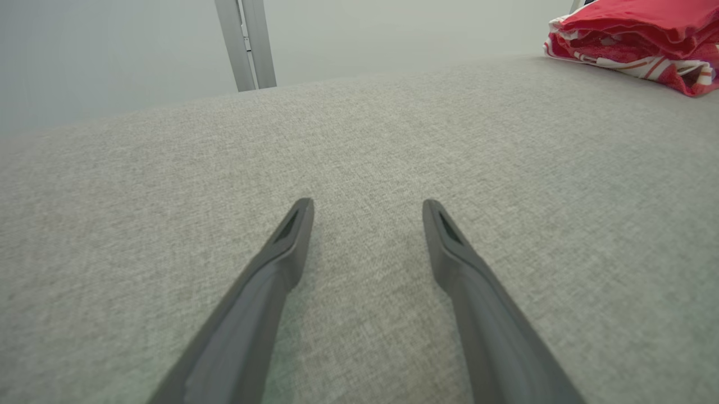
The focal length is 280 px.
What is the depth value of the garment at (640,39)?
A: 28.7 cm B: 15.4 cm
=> A
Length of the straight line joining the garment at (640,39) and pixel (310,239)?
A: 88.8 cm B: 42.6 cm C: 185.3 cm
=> B
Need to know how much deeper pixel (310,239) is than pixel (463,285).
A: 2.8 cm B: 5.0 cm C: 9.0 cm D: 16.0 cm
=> A
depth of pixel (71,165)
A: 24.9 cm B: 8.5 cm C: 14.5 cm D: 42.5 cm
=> C
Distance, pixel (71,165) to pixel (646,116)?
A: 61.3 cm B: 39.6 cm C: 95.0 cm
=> B
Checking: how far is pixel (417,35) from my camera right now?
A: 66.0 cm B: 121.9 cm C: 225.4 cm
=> A
